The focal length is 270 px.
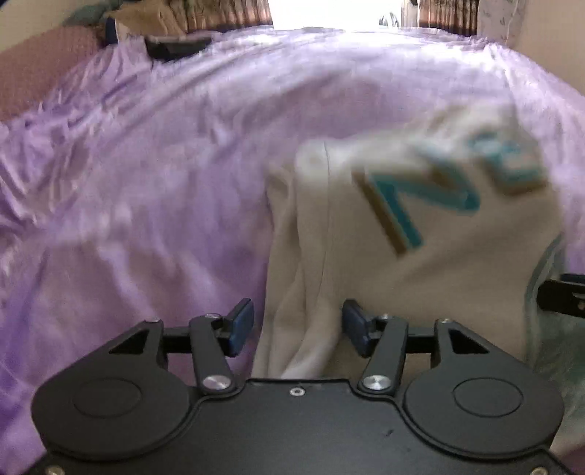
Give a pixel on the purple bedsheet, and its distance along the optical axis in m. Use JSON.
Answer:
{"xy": [146, 183], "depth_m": 0.271}

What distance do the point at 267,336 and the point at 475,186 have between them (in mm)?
165

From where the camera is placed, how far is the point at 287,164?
0.853ft

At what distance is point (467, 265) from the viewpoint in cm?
13.3

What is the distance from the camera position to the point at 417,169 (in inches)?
6.74

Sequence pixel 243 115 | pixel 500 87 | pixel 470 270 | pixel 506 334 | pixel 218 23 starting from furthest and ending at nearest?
pixel 218 23 > pixel 500 87 > pixel 243 115 > pixel 470 270 > pixel 506 334

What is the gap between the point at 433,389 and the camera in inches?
2.09

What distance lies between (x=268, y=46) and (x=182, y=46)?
0.427 m

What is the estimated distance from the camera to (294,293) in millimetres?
158

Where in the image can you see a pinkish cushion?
(48, 62)

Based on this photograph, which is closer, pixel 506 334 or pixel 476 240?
pixel 506 334

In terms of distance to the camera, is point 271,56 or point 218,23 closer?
point 271,56

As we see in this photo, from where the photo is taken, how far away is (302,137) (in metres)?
0.299

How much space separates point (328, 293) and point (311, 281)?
13mm

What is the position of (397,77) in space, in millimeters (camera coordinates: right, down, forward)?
(180, -289, 418)

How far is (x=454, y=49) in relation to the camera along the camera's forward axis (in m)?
0.742

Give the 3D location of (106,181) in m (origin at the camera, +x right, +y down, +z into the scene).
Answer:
(-0.252, -0.072, 0.292)

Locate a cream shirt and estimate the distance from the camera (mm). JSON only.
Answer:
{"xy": [421, 263], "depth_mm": 139}

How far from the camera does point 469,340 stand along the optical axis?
0.245ft

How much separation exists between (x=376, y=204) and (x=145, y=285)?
173 millimetres
